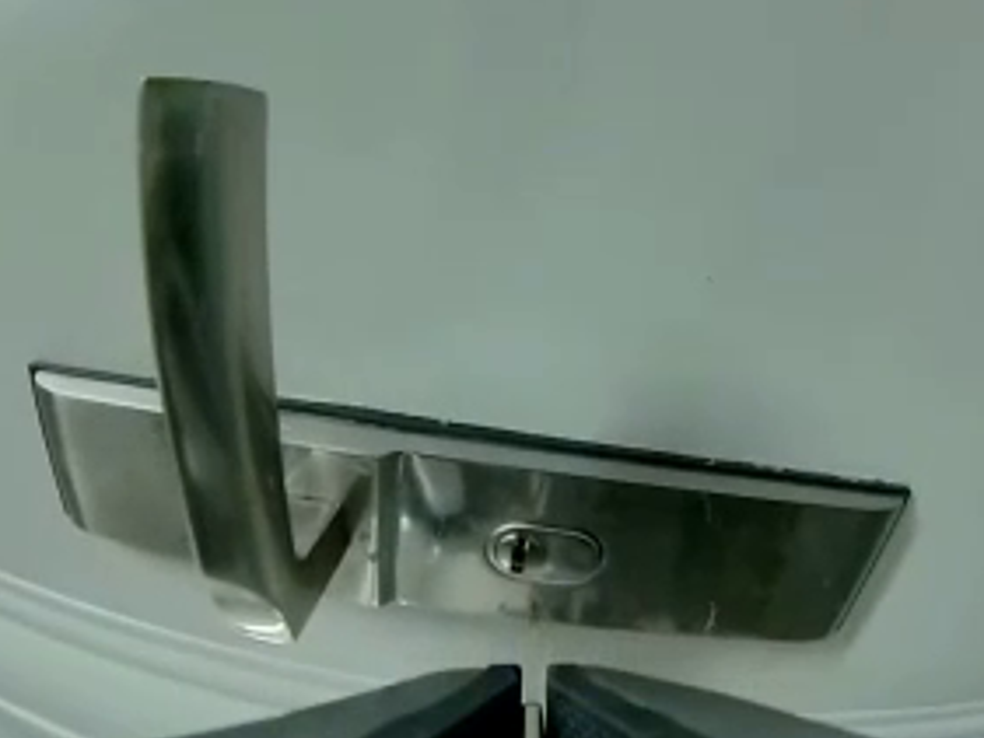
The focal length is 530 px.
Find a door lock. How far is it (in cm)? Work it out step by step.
Pixel: (548, 557)
Opposite edges: (484, 549), (599, 561)
Size in pixels = sqrt((599 - 484)**2 + (561 - 549)**2) = 116 px
Physical size ~ 3.8 cm
Distance from the camera = focal length * physical size / size in pixels = 530 * 3.8 / 116 = 17.4 cm
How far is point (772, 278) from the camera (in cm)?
14.1
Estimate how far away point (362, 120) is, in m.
0.127
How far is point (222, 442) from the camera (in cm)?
9.9
